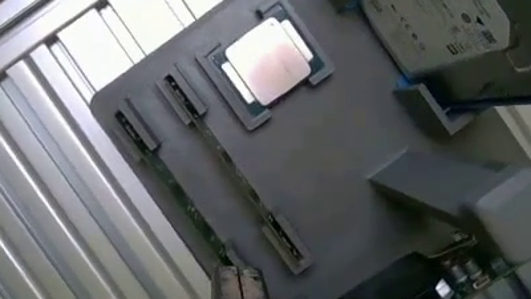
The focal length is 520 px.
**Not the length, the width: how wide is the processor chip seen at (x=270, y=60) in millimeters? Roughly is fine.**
49mm, roughly.

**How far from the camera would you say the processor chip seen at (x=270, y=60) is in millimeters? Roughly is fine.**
Maybe 312mm.

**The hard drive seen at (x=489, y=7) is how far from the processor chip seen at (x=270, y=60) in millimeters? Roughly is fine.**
About 126mm apart.

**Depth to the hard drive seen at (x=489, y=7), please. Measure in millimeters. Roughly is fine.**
Around 210mm.

